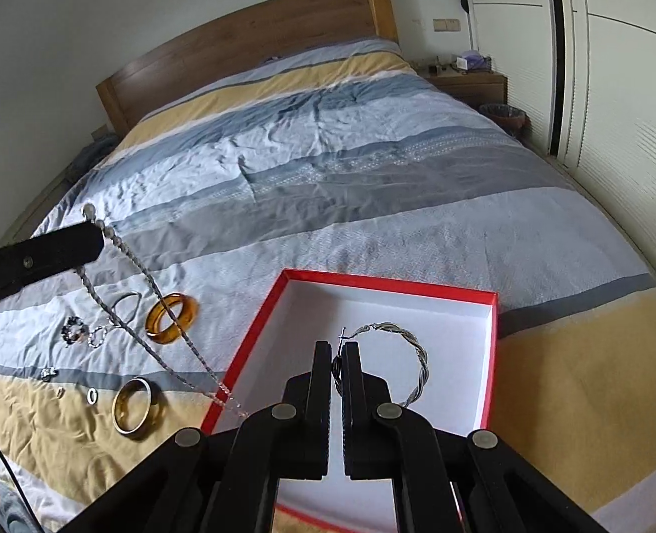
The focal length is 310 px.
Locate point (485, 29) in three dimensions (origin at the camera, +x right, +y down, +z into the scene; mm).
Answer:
(869, -1334, 1169)

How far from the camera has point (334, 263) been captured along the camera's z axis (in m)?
0.346

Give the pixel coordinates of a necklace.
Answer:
(141, 270)

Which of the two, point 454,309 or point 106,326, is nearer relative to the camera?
point 454,309

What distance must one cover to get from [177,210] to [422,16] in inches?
68.36

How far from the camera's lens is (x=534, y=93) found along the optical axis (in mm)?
1029

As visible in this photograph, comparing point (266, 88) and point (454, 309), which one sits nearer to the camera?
point (454, 309)

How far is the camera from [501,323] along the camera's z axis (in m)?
0.242

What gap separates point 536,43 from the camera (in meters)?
0.835

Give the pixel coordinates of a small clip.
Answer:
[49,372]

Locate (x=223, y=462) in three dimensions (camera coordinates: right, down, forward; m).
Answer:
(-0.027, 0.049, 0.063)

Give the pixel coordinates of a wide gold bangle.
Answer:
[138, 407]

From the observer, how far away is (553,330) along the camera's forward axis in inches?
8.70

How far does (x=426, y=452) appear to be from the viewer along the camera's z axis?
60 millimetres

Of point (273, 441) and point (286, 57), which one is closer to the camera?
point (273, 441)

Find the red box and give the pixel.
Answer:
(488,356)

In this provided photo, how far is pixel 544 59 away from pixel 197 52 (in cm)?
176.3

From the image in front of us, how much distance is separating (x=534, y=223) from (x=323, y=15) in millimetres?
1622

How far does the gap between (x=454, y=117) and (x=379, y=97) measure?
303 mm

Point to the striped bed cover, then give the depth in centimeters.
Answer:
(379, 211), 39.5 centimeters

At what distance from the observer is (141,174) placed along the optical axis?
2.847ft

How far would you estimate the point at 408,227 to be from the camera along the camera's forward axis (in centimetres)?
35.9
